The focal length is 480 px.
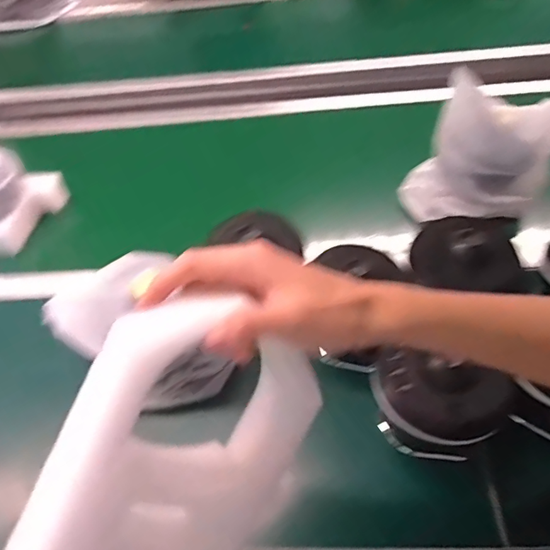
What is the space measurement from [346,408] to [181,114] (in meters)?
0.82

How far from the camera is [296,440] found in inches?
13.79

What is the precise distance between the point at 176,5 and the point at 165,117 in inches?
21.93

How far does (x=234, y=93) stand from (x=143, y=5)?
586 mm

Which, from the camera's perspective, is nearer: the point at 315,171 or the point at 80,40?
the point at 315,171

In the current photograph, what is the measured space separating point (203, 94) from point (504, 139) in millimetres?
704

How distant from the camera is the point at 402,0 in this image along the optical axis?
4.596ft

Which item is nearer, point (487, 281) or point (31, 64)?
point (487, 281)

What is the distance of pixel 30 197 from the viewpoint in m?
0.80

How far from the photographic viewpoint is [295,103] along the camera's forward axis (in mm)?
1072

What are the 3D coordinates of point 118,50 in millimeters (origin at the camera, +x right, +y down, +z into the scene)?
(-511, -730, 1614)

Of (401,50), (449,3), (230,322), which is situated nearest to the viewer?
(230,322)

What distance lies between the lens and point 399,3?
4.616ft

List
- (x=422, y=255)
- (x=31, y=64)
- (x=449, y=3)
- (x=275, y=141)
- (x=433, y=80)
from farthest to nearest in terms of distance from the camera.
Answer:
(x=31, y=64), (x=449, y=3), (x=275, y=141), (x=433, y=80), (x=422, y=255)

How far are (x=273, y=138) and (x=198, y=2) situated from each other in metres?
0.66

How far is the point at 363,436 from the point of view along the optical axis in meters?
0.54

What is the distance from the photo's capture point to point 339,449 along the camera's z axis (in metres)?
0.54

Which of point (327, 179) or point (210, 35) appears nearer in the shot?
point (327, 179)

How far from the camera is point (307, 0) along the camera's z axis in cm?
139.8

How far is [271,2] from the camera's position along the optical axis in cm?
138.7

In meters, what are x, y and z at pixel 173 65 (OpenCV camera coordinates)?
(-0.329, -0.675, 1.597)

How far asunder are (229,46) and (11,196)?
96.2 cm

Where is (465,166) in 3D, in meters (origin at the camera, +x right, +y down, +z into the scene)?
(0.269, -0.153, 0.700)
